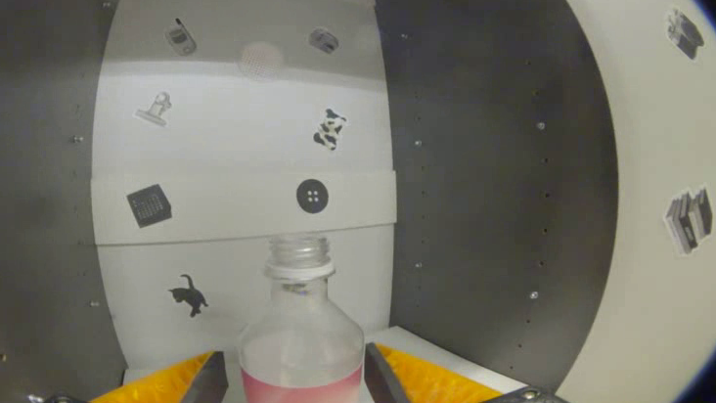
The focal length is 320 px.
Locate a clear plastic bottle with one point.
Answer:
(301,385)

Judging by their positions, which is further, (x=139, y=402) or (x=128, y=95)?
(x=128, y=95)

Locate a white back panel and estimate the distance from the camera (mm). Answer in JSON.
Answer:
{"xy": [244, 131], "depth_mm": 311}

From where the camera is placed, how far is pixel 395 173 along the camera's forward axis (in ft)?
1.361

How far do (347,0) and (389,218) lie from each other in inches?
14.63

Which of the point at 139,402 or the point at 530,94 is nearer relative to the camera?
the point at 139,402

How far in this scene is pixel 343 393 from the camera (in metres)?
0.124

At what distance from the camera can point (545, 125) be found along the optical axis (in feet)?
0.761

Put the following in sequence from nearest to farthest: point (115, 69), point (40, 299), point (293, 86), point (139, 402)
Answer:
point (139, 402) < point (40, 299) < point (115, 69) < point (293, 86)

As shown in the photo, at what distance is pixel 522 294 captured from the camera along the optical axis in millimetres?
261

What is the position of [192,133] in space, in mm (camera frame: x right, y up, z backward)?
(-168, 80, -281)

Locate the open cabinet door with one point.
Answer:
[658, 160]

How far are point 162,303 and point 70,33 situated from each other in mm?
307

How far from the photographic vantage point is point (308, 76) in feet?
1.155

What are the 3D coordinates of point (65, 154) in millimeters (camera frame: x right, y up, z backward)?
(-218, 41, -156)

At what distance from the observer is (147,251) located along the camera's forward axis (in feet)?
0.839

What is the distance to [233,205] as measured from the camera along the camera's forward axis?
303 millimetres

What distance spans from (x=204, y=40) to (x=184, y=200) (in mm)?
213

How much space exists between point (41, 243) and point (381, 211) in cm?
36.3

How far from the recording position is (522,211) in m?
0.263
